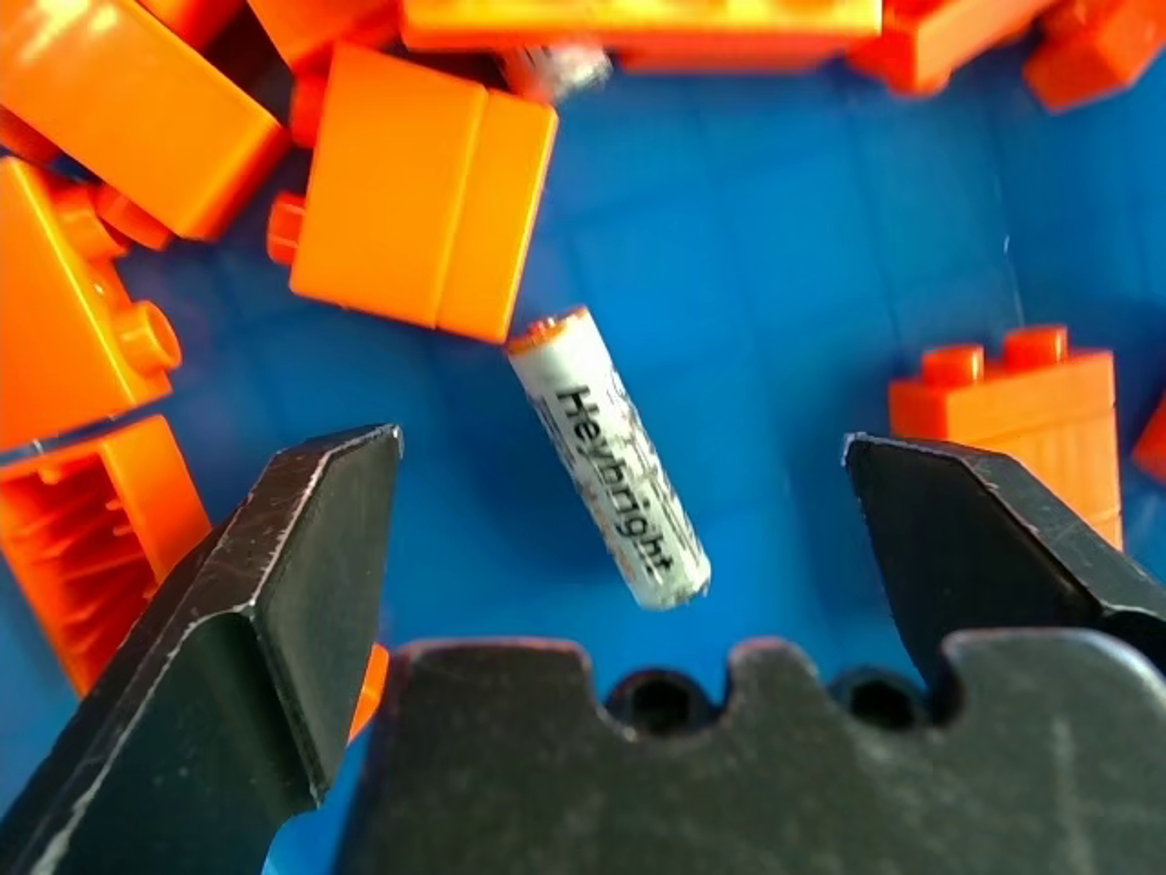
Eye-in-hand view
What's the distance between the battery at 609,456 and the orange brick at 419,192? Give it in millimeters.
46 millimeters

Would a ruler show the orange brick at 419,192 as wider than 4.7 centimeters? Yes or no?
No

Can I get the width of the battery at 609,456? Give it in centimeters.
1.4 centimeters

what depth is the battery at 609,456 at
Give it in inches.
4.3 inches

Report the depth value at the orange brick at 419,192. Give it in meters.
0.097 meters

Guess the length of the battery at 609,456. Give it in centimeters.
5.1 centimeters

